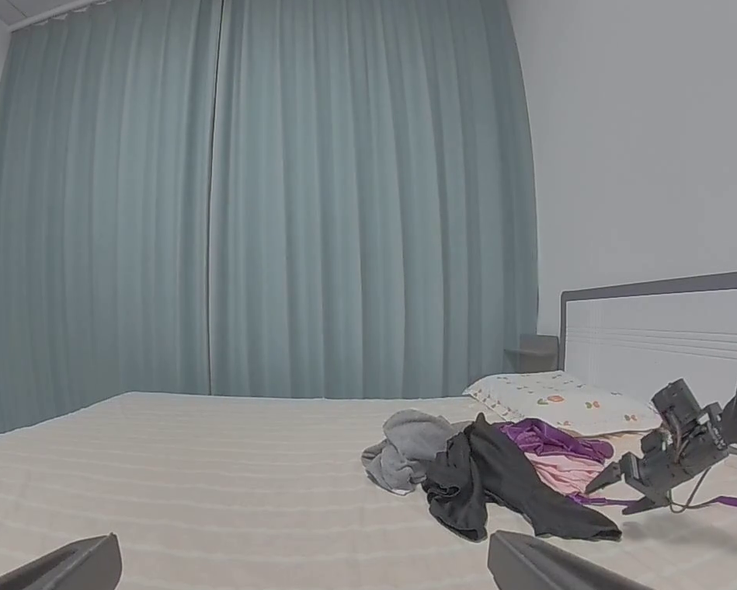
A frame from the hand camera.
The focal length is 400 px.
Input: How far away does the spot at pixel 244,572 sit from the point where this was shot?
Output: The estimated depth of the spot at pixel 244,572 from the camera is 42 cm.
Input: Which is more close to camera, the spot at pixel 54,284 or the spot at pixel 117,410?
Output: Checking the spot at pixel 54,284 against the spot at pixel 117,410, the one with less depth is the spot at pixel 117,410.
Input: Kindly provide the distance between the spot at pixel 54,284 and the spot at pixel 253,47.
Output: Going straight from the spot at pixel 54,284 to the spot at pixel 253,47 covers 176 cm.
Input: does the spot at pixel 253,47 sit further than 90 cm away from the lens
Output: Yes.
Input: Distance between the spot at pixel 117,410 and the spot at pixel 172,205 please
Output: A straight line from the spot at pixel 117,410 to the spot at pixel 172,205 would be 116 cm long.
Input: Please report the distance between the lens and the spot at pixel 161,166.
Output: From where the picture was taken, the spot at pixel 161,166 is about 196 cm away.
Input: Check whether the distance from the camera to the spot at pixel 175,16 exceeds 300 cm.
Output: No.
